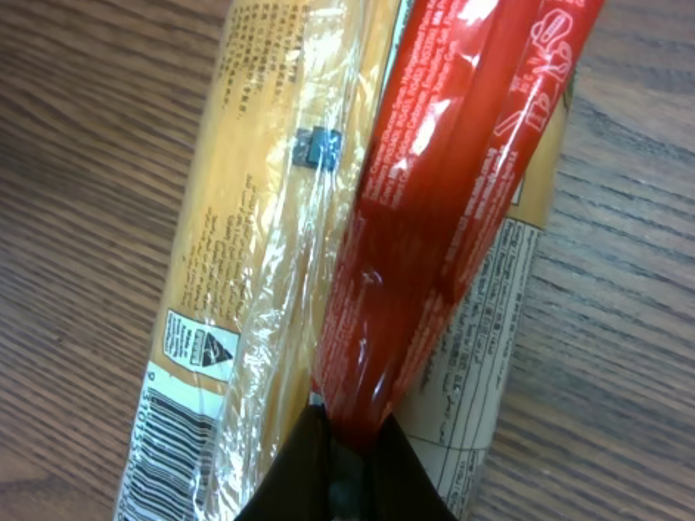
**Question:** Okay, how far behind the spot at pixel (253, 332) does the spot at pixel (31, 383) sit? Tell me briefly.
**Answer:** Just about 51 millimeters.

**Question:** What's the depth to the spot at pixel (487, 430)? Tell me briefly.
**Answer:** 101 millimeters from the camera.

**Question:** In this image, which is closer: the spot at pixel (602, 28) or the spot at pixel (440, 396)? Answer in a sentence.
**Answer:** The spot at pixel (440, 396) is closer.

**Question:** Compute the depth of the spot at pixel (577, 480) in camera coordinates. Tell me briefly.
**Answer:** Approximately 116 millimeters.

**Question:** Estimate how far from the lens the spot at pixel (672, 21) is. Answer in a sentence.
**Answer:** That's 116 millimeters.

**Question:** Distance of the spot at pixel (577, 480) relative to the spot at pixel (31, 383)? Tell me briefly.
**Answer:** roughly 162 millimeters

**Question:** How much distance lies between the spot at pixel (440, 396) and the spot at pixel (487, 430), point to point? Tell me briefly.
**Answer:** Around 15 millimeters, point to point.

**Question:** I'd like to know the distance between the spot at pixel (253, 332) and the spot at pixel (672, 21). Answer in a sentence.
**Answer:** I get 126 millimeters.

